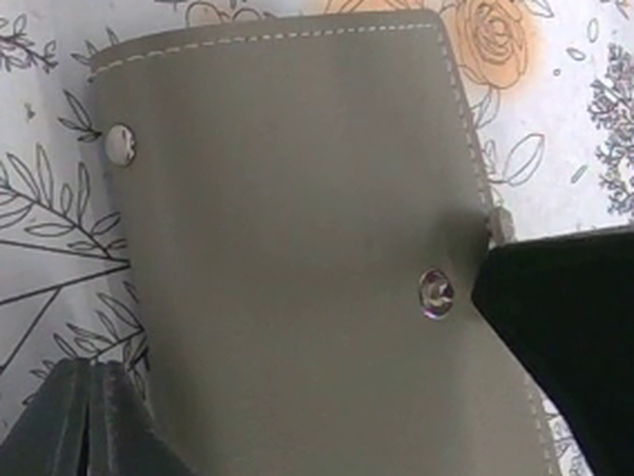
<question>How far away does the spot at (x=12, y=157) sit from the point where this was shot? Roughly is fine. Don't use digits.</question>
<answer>fifteen centimetres</answer>
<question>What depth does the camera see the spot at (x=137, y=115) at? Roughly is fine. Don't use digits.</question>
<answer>fifteen centimetres</answer>
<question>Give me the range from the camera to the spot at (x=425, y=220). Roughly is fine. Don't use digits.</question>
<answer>eighteen centimetres</answer>
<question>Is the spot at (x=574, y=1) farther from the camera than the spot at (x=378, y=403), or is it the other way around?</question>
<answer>the spot at (x=574, y=1)</answer>
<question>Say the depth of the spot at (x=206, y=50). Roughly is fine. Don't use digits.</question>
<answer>fifteen centimetres</answer>
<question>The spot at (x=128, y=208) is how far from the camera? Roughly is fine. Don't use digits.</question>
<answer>fifteen centimetres</answer>
